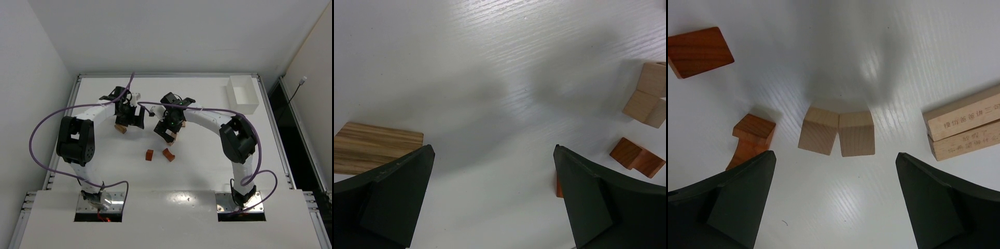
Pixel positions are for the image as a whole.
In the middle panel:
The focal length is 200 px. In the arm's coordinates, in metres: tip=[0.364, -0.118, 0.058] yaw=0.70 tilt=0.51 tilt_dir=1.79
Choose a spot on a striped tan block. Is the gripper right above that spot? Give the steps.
Striped tan block: pixel (375, 145)
Spot straight below the gripper: (481, 122)
Gap right in the image ≈ -0.083 m
Gap up in the image ≈ 0.004 m
Image right, in the arm's axes = (cos(yaw), sin(yaw)) = (cos(0.70), sin(0.70)) = (0.765, 0.644)
Image up, in the arm's axes = (-sin(yaw), cos(yaw)) = (-0.644, 0.765)
Move = gap right × image right + gap up × image up = -0.083 × (0.765, 0.644) + 0.004 × (-0.644, 0.765) = (-0.066, -0.050) m
Target = tip + move = (0.364, -0.118) + (-0.066, -0.050) = (0.298, -0.168) m
Distance to move = √((-0.066)² + (-0.050)²) = 0.083 m
Lined up (within 0.02 m)? 0.083 ≥ 0.02, so no
